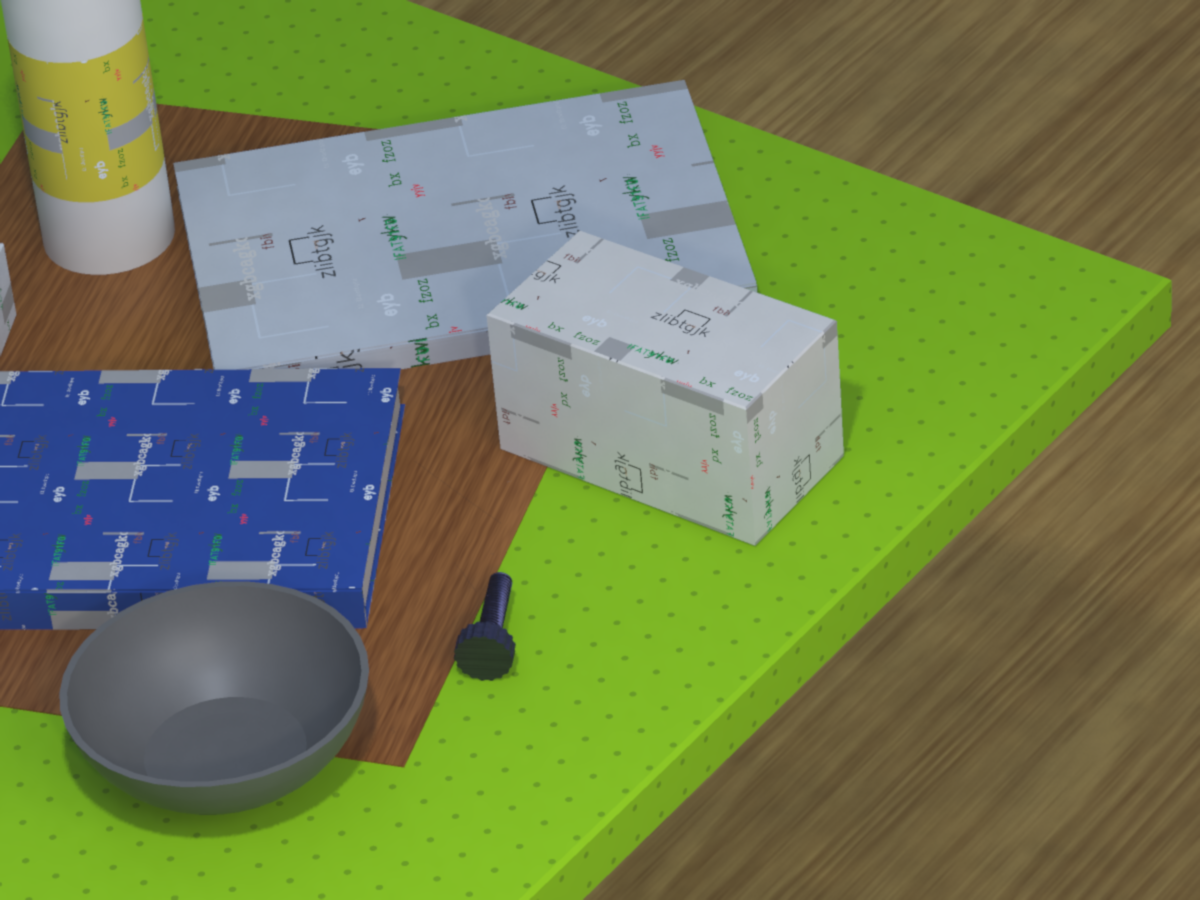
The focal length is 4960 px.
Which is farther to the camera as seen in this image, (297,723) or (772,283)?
(772,283)

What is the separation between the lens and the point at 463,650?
1.99 metres

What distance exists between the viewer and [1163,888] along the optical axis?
2.93 meters

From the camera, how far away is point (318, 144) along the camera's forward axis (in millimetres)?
2273

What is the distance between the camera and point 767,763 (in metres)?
3.04

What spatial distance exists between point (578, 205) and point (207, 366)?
18.5 centimetres

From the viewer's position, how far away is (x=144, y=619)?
198.4 centimetres

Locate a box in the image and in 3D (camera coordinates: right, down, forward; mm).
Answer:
(667, 386), at (28, -26, 2023)

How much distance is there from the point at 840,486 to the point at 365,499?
0.653 ft

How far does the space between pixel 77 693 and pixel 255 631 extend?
0.08 meters

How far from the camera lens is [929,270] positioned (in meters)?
2.19

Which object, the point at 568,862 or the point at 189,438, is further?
the point at 189,438

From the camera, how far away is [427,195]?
2.24 meters

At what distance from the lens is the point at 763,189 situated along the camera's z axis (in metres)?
2.25

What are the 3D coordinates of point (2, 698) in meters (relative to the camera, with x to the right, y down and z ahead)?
(-0.242, 0.101, 2.007)

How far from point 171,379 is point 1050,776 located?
102.0 centimetres

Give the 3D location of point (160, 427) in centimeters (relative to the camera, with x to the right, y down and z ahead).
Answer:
(-18.7, -1.0, 210.5)

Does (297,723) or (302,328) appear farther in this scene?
(302,328)

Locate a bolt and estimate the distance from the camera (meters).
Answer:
(488, 635), 1.982 meters
